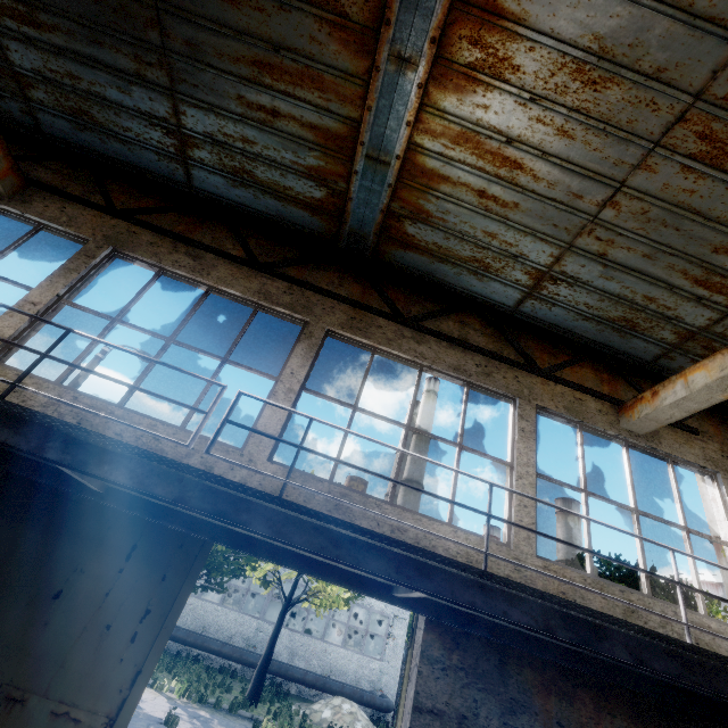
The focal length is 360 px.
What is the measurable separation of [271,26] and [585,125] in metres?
4.54

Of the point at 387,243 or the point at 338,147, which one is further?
the point at 387,243

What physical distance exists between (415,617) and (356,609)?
3459 cm

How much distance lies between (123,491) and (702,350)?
10025mm

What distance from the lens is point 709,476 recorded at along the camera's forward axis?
7008 millimetres

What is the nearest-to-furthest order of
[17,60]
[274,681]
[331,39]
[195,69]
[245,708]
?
[331,39], [195,69], [17,60], [245,708], [274,681]

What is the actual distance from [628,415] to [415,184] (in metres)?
5.76

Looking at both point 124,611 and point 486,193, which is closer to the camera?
point 124,611

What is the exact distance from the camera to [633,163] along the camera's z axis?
5133mm

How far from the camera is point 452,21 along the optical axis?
4547mm

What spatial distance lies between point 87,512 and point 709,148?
9.29 metres

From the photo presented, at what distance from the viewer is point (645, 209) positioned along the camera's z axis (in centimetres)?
554

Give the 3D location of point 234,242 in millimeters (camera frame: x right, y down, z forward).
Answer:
(-2553, -2396, 7199)

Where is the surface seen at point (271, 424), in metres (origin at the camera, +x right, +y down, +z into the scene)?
(-1.38, 0.90, 5.41)

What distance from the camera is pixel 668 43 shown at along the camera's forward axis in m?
4.17

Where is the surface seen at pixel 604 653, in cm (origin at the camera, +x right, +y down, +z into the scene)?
(171, 206, 259)

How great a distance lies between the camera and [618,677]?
14.2 ft

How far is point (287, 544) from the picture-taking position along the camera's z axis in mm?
2686

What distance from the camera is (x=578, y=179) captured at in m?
5.48

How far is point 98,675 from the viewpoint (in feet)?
12.7

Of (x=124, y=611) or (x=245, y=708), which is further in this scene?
(x=245, y=708)

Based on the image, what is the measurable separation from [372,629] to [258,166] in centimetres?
3474

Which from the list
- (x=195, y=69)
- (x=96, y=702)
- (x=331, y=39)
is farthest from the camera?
(x=195, y=69)
